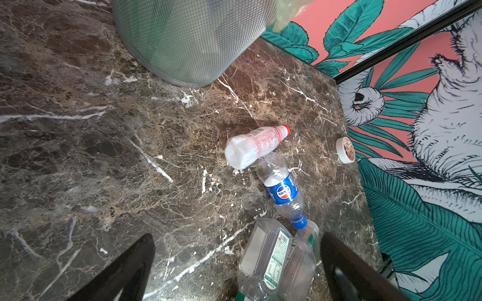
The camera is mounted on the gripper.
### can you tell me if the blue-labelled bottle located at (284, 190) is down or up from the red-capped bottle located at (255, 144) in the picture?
down

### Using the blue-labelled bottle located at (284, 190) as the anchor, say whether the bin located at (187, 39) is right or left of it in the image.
left

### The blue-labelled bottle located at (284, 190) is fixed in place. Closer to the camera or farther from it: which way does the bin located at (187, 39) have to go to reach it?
farther

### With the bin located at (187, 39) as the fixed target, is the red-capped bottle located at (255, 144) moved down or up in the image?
up

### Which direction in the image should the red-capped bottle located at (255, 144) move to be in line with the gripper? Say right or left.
left

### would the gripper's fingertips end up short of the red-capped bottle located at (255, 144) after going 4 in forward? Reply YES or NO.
YES

